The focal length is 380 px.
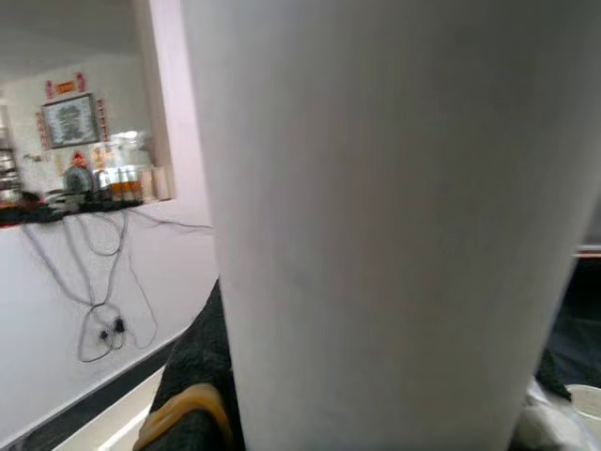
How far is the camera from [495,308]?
5.5 centimetres

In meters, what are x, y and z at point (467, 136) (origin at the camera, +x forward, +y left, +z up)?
(0.047, -0.021, 0.011)

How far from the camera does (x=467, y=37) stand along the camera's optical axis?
0.044 meters

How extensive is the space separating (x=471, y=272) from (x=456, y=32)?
0.101 ft

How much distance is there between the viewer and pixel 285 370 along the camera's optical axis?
61 mm

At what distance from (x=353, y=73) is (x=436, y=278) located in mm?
30

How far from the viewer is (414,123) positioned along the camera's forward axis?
4.7cm

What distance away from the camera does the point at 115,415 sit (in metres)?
0.383

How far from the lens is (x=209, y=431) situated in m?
0.060

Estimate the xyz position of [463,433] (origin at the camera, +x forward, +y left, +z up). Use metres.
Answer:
(0.063, -0.027, -0.035)

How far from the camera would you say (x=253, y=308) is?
62 mm

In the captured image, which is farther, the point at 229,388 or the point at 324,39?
the point at 229,388

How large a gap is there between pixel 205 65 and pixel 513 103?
0.042 metres

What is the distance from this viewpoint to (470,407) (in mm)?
61

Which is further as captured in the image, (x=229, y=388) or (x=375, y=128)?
(x=229, y=388)

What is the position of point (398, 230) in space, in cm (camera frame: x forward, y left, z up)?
(5.1, -1.3, -0.1)

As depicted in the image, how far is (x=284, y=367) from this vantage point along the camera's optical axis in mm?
61

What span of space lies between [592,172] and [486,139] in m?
0.018

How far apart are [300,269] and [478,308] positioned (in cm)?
2.6

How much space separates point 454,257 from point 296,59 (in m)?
0.034
